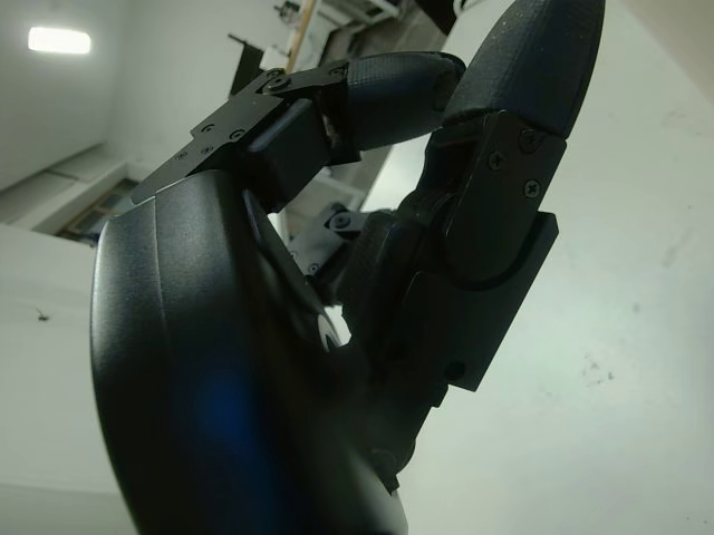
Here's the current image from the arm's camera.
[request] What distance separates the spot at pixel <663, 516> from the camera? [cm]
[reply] In this image, the depth of the spot at pixel <663, 516> is roughly 12.6 cm.
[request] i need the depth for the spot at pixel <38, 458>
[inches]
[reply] From the lens, the spot at pixel <38, 458> is about 45.7 in away.
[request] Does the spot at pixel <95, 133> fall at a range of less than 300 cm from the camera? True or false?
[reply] True.
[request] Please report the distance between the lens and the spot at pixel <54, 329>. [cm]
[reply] Along the camera's viewing axis, the spot at pixel <54, 329> is 148.3 cm out.
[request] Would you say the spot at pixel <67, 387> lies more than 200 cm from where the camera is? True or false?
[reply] False.
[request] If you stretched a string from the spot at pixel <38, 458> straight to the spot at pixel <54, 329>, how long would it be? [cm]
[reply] Measured in 3D, the distance from the spot at pixel <38, 458> to the spot at pixel <54, 329> is 55.9 cm.
